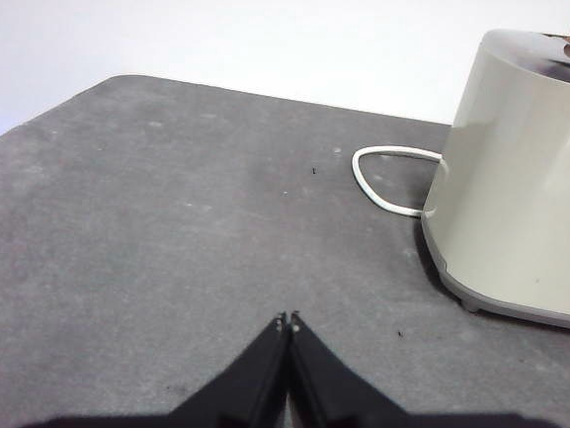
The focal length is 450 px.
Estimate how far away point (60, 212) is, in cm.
37.6
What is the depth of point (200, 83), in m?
0.74
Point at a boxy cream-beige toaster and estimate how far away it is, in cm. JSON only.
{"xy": [517, 178], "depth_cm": 27.9}
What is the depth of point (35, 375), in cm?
24.3
